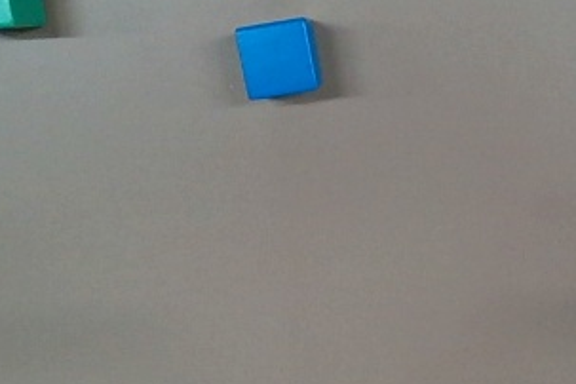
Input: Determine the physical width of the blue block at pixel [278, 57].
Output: 5 centimeters
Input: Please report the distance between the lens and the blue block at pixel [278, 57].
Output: 51 centimeters
